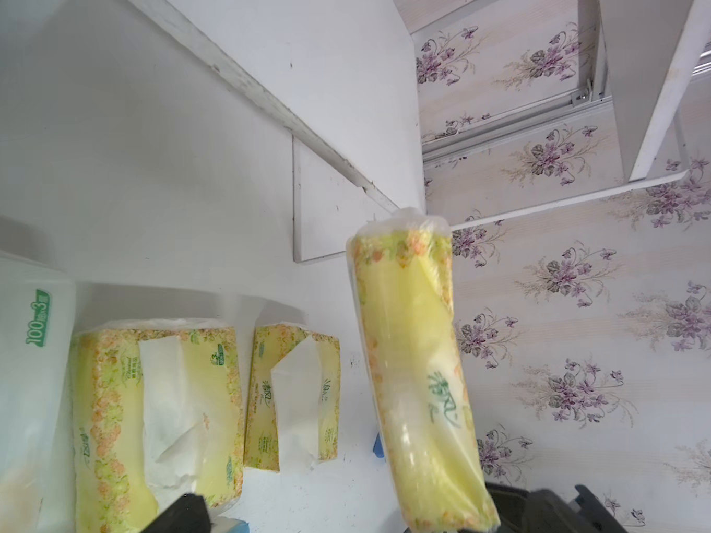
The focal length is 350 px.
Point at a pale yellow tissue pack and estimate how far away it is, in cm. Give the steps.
Pixel: (401, 249)
Opposite edges: (394, 215), (447, 530)
Apparent size = sqrt((447 - 394)**2 + (530 - 215)**2) = 319 px
True size ~ 12.2 cm
Depth = focal length * true size / apparent size = 350 * 12.2 / 319 = 13.4 cm
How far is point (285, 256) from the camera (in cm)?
40.6
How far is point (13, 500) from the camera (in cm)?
15.9
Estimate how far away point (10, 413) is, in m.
0.159
